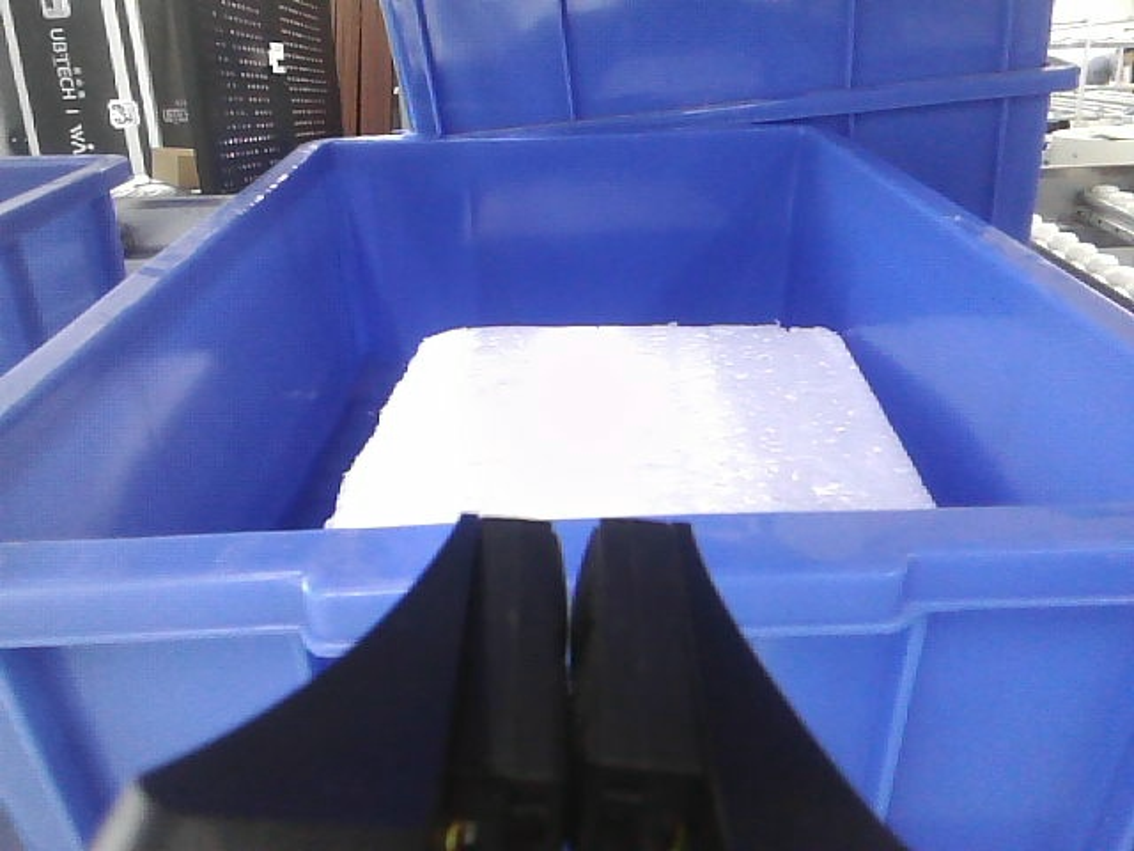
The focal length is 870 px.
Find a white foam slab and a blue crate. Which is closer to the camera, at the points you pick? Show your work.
White foam slab: pixel (638, 417), depth ≈ 41.6 cm
Blue crate: pixel (567, 233), depth ≈ 62.0 cm
Depths: 41.6 < 62.0
Closer: white foam slab
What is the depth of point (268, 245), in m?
0.46
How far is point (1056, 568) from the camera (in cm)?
18.7
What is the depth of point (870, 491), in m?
0.34
